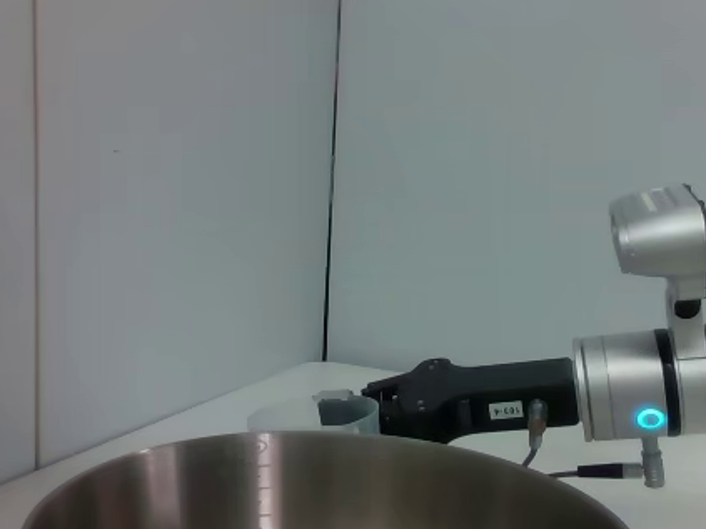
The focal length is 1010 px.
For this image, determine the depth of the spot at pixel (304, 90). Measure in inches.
About 38.2in
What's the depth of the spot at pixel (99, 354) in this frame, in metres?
About 0.704m
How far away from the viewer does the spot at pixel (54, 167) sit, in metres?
About 0.652m
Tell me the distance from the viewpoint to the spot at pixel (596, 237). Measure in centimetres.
About 93.1cm
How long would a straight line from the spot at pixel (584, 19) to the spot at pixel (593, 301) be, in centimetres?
About 25.3cm
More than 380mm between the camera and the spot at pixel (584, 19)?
Yes
